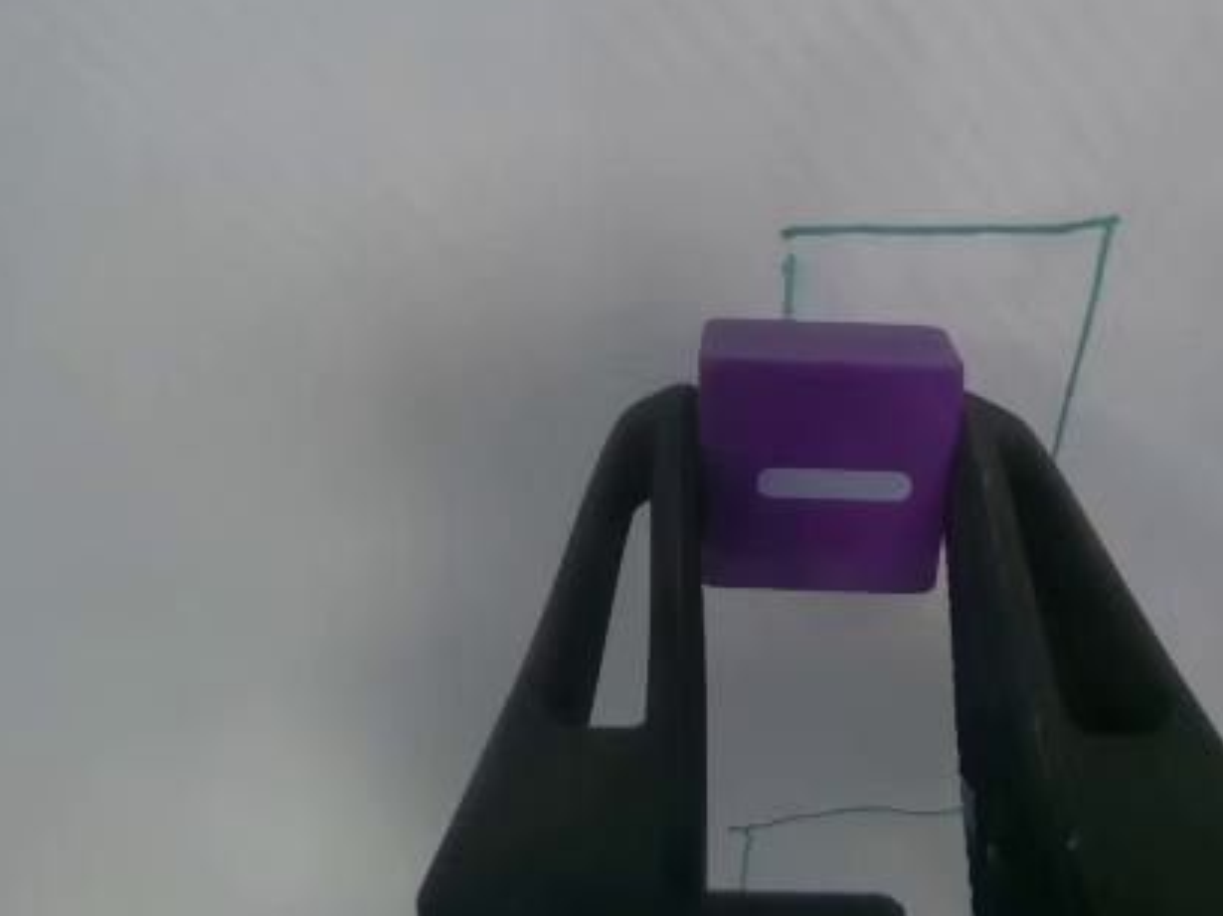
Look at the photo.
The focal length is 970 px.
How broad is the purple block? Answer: 1.1 in
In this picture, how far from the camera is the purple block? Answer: 4.3 in
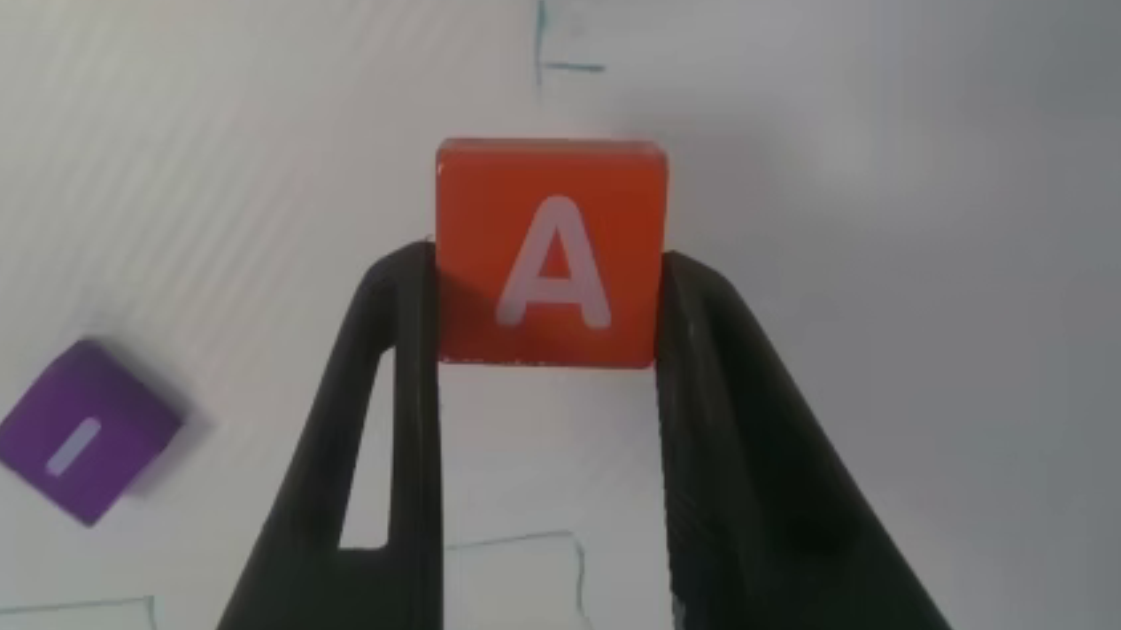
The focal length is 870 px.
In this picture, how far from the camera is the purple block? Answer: 7.2 in
